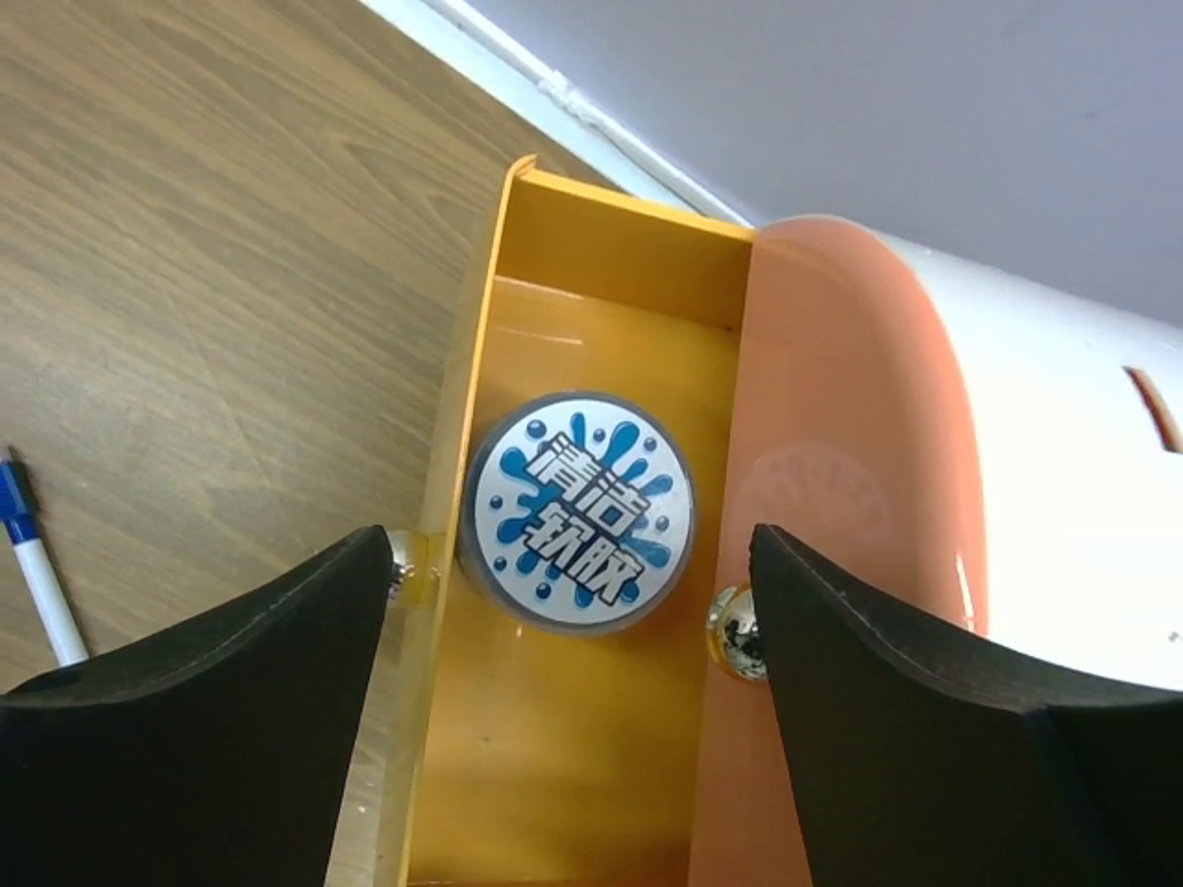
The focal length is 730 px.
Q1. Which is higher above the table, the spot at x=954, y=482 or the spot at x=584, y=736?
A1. The spot at x=954, y=482.

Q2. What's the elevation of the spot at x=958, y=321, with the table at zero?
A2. Around 238 millimeters.

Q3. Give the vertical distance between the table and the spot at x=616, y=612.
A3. Around 171 millimeters.

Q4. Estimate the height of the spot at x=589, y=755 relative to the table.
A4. Around 99 millimeters.

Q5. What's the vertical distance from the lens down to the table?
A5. Around 353 millimeters.

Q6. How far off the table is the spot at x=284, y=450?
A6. Around 0 millimeters.

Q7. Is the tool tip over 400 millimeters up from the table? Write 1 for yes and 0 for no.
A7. 0.

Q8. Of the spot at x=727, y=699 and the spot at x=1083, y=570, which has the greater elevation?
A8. The spot at x=1083, y=570.

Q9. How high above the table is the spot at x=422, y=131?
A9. Around 0 millimeters.

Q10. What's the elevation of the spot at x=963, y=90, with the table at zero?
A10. Around 140 millimeters.

